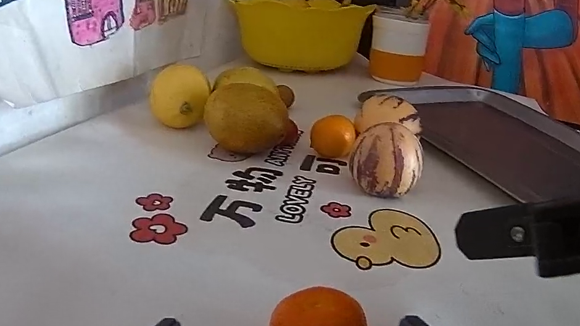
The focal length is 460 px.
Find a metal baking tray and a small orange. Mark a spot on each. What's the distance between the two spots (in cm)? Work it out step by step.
Metal baking tray: pixel (534, 158), depth ~ 37.5 cm
Small orange: pixel (332, 135), depth ~ 32.7 cm
Offset in the image plane ~ 19.4 cm
Depth offset = 37.5 - 32.7 = 4.8 cm
Straight-line distance = sqrt(offset in the image plane**2 + depth offset**2) = sqrt(19.4**2 + 4.8**2) = 20.0 cm
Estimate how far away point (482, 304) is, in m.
0.199
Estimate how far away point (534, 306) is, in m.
0.198
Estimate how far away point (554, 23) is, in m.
0.799
